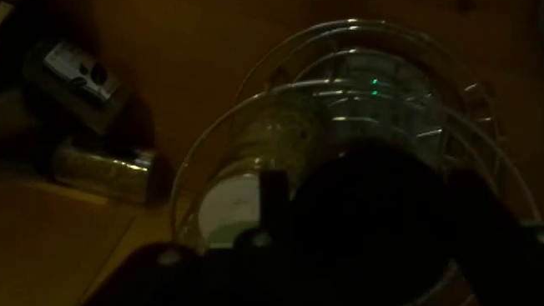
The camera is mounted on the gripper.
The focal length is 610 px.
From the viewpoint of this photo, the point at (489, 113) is 42.9 centimeters away.
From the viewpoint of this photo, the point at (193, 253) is 12.1 centimeters away.
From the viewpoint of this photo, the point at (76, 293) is 39.5 centimeters away.
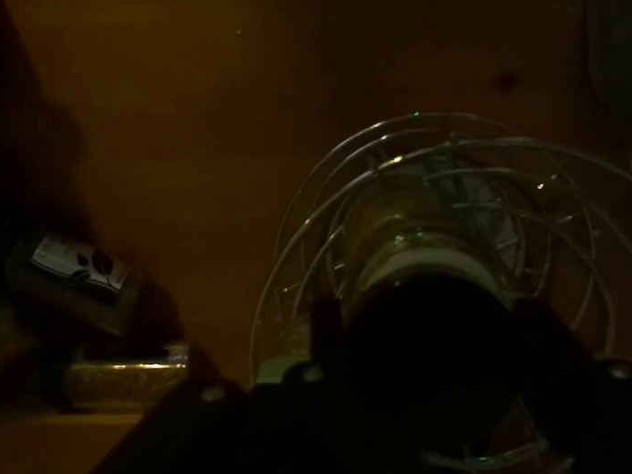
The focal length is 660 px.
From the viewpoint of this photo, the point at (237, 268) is 42.2 centimeters away.
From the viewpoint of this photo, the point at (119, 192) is 40.9 centimeters away.
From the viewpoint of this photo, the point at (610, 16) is 36.9 centimeters away.
